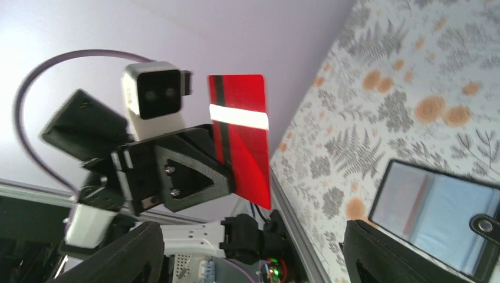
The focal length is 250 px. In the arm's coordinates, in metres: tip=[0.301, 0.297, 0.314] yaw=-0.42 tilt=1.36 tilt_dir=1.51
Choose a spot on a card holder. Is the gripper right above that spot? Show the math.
Card holder: pixel (436, 209)
Where the gripper would land: right of the picture
Gap right in the picture ~ -0.060 m
Gap up in the picture ~ 0.109 m
Picture right, in the arm's axes = (cos(yaw), sin(yaw)) = (cos(-0.42), sin(-0.42)) = (0.913, -0.408)
Picture up, in the arm's axes = (-sin(yaw), cos(yaw)) = (0.408, 0.913)
Move = gap right * picture right + gap up * picture up = -0.060 * (0.913, -0.408) + 0.109 * (0.408, 0.913) = (-0.010, 0.124) m
Goal = tip + move = (0.301, 0.297) + (-0.010, 0.124) = (0.291, 0.421) m
Length of the move = sqrt((-0.010)**2 + 0.124**2) = 0.124 m
Lined up (within 0.02 m)? 0.124 >= 0.02, so no
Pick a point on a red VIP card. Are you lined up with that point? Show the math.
Red VIP card: pixel (238, 108)
Where the gripper would land: right of the picture
Gap right in the picture ~ -0.015 m
Gap up in the picture ~ 0.082 m
Picture right, in the arm's axes = (cos(yaw), sin(yaw)) = (cos(-0.42), sin(-0.42)) = (0.913, -0.408)
Picture up, in the arm's axes = (-sin(yaw), cos(yaw)) = (0.408, 0.913)
Move = gap right * picture right + gap up * picture up = -0.015 * (0.913, -0.408) + 0.082 * (0.408, 0.913) = (0.020, 0.081) m
Goal = tip + move = (0.301, 0.297) + (0.020, 0.081) = (0.321, 0.378) m
Length of the move = sqrt(0.020**2 + 0.081**2) = 0.083 m
Lined up (within 0.02 m)? 0.083 >= 0.02, so no
